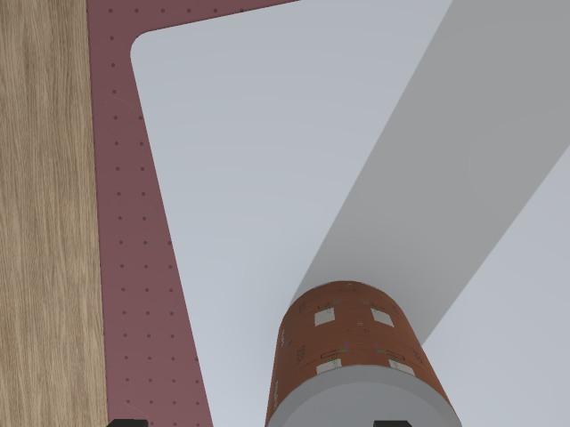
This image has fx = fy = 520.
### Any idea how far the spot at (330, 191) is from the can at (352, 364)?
11.5 cm

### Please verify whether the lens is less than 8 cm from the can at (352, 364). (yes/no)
no

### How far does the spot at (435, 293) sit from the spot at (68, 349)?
100.3 cm

